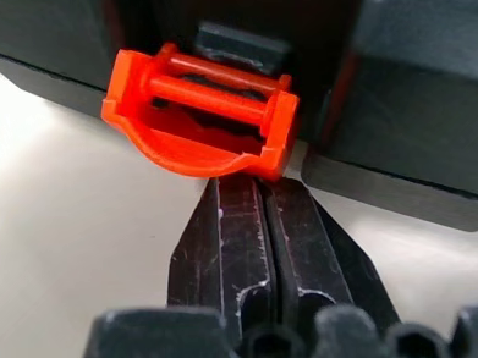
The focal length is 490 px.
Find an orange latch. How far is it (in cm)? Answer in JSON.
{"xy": [208, 120], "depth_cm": 7.5}
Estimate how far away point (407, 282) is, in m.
0.096
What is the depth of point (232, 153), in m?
0.072
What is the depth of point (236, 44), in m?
0.073
